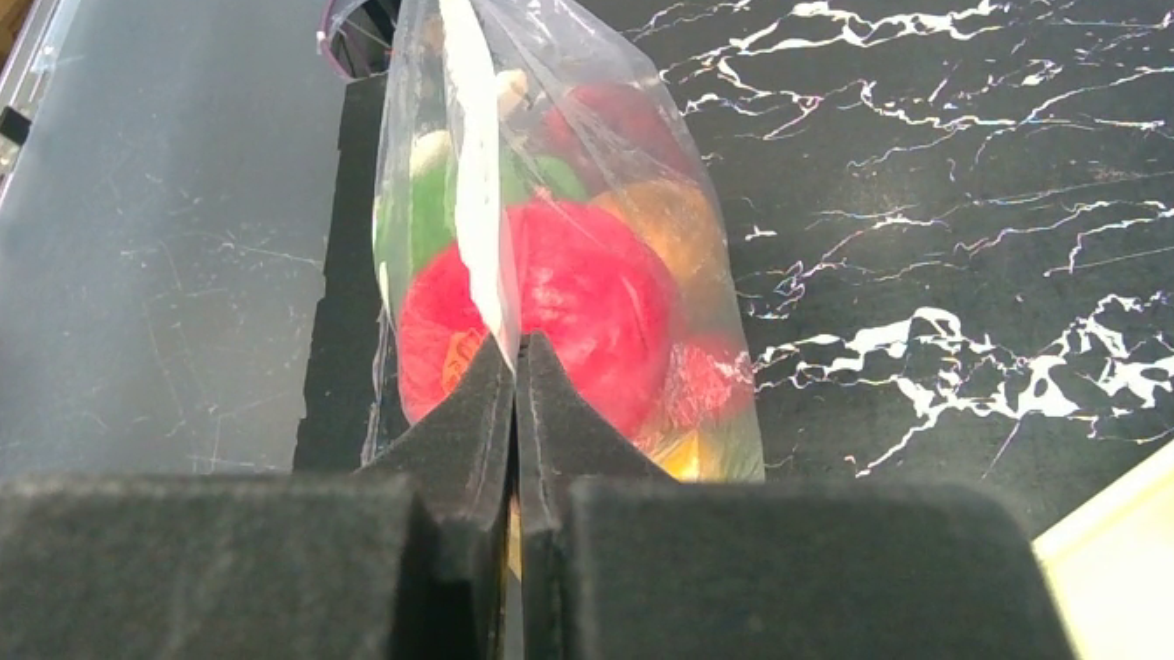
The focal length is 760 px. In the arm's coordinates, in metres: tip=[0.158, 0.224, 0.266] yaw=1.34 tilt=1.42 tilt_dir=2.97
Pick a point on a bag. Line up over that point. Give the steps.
Bag: at (548, 231)
Going straight down, the gripper lands at: (689, 545)
Error right in the image ≈ 0.009 m, ignoring height (the point only appears left of the landing spot because of the viewpoint)
Error up in the image ≈ 0.030 m
Image right, in the arm's axes = (cos(yaw), sin(yaw)) = (cos(1.34), sin(1.34)) = (0.229, 0.973)
Image up, in the arm's axes = (-sin(yaw), cos(yaw)) = (-0.973, 0.229)
Move = error right * image right + error up * image up = 0.009 * (0.229, 0.973) + 0.030 * (-0.973, 0.229) = (-0.027, 0.016) m
New position = tip + move = (0.158, 0.224) + (-0.027, 0.016) = (0.131, 0.240) m
Distance to move = sqrt((-0.027)^2 + 0.016^2) = 0.031 m
Lined up already (within 0.02 m)? 0.031 >= 0.02, so no
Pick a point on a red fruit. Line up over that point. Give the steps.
Red fruit: at (593, 279)
Going straight down, the gripper lands at: (689, 545)
Error right in the image ≈ 0.017 m, ignoring height (the point only appears left of the landing spot because of the viewpoint)
Error up in the image ≈ 0.019 m
Image right, in the arm's axes = (cos(yaw), sin(yaw)) = (cos(1.34), sin(1.34)) = (0.229, 0.973)
Image up, in the arm's axes = (-sin(yaw), cos(yaw)) = (-0.973, 0.229)
Move = error right * image right + error up * image up = 0.017 * (0.229, 0.973) + 0.019 * (-0.973, 0.229) = (-0.015, 0.021) m
New position = tip + move = (0.158, 0.224) + (-0.015, 0.021) = (0.143, 0.245) m
Distance to move = sqrt((-0.015)^2 + 0.021^2) = 0.026 m
Lined up already (within 0.02 m)? 0.026 >= 0.02, so no
